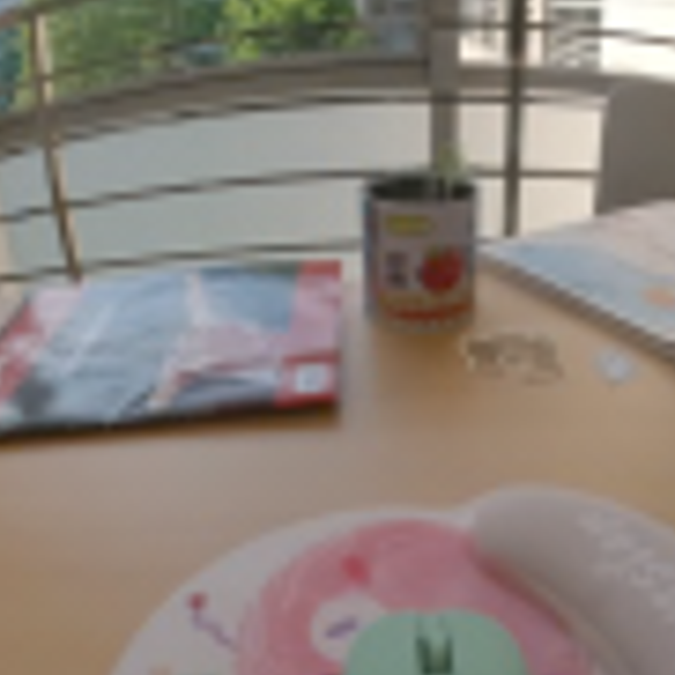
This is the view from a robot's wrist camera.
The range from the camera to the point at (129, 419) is 13.4 in.
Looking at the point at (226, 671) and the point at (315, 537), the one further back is the point at (315, 537).
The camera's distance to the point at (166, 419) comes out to 13.5 in.
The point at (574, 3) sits 57.4 in from the camera.
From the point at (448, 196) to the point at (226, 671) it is 11.6 in.
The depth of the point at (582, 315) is 16.1 in.
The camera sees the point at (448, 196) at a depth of 15.3 in.
